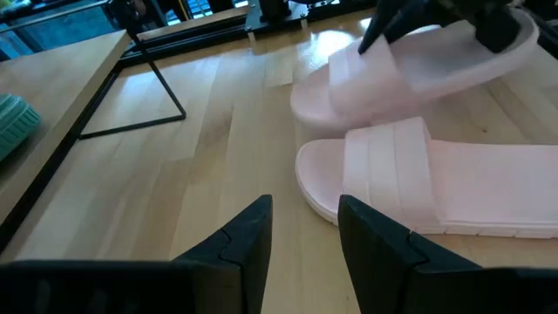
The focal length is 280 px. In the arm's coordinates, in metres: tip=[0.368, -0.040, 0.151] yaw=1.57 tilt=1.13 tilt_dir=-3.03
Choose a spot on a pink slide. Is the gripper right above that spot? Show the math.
Pink slide: pixel (367, 90)
Going straight down, the gripper lands: below the picture
Error right in the picture ≈ 0.060 m
Error up in the picture ≈ 0.187 m
Picture right, in the arm's axes = (cos(yaw), sin(yaw)) = (cos(1.57), sin(1.57)) = (0.001, 1.000)
Picture up, in the arm's axes = (-sin(yaw), cos(yaw)) = (-1.000, 0.001)
Move = error right × picture right + error up × picture up = 0.060 × (0.001, 1.000) + 0.187 × (-1.000, 0.001) = (-0.187, 0.060) m
Target = tip + move = (0.368, -0.040) + (-0.187, 0.060) = (0.181, 0.020) m
Distance to move = √((-0.187)² + 0.060²) = 0.196 m
Lined up (within 0.02 m)? 0.196 ≥ 0.02, so no
